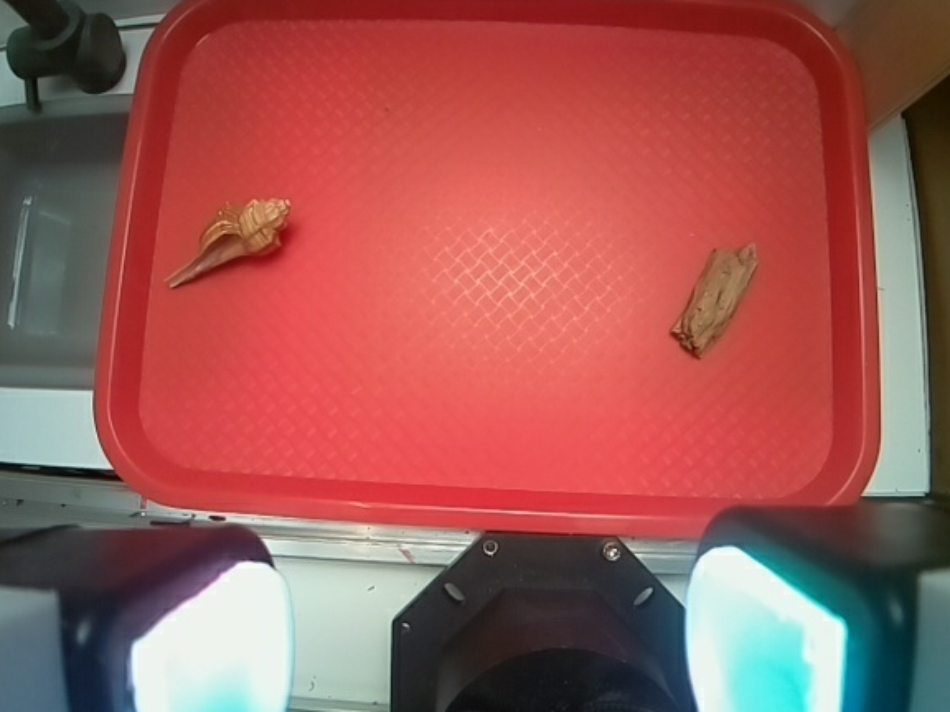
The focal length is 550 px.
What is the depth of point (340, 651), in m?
0.30
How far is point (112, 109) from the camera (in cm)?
33.7
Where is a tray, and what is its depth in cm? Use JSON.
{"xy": [517, 163], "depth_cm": 32.5}
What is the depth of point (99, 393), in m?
0.30
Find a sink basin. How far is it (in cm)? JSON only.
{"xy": [37, 249], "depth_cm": 33.1}
